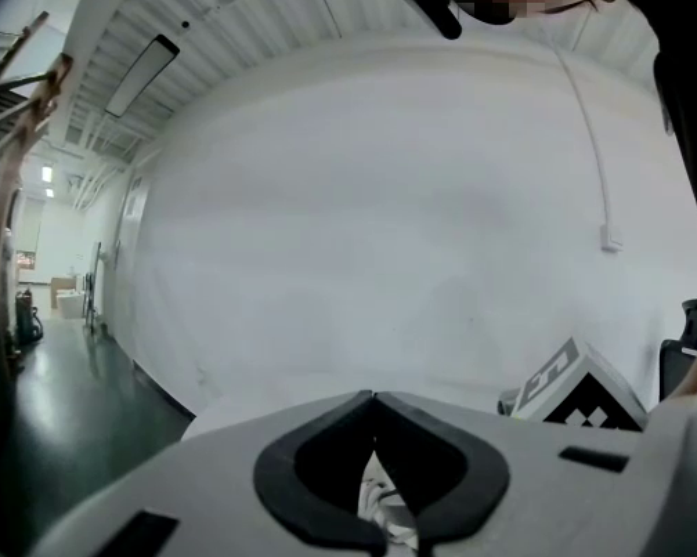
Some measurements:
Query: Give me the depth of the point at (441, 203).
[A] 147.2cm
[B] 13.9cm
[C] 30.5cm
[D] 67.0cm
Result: [D]
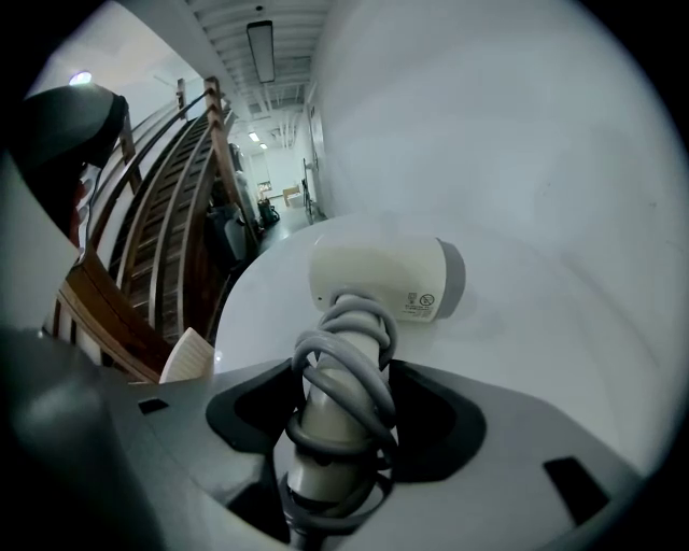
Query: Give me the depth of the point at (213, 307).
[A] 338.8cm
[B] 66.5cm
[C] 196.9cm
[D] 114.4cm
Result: [D]
